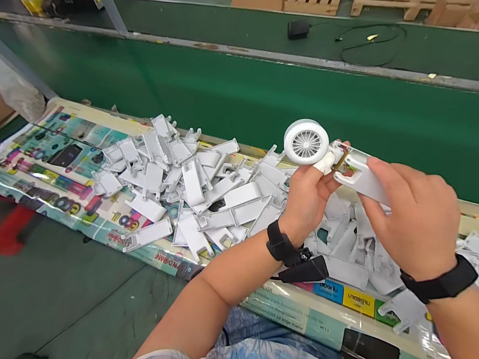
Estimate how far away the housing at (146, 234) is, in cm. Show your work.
Opposite edges: (122, 248), (172, 227)
True size ~ 12.0 cm
Size in the image = sqrt((172 - 122)**2 + (248 - 227)**2) = 54 px
Focal length ~ 200 px
Distance = focal length * true size / size in the image = 200 * 12.0 / 54 = 44.4 cm
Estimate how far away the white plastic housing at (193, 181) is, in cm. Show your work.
Opposite edges: (188, 159), (196, 205)
True size ~ 10.5 cm
Size in the image = sqrt((196 - 188)**2 + (205 - 159)**2) = 47 px
Distance = focal length * true size / size in the image = 200 * 10.5 / 47 = 44.7 cm
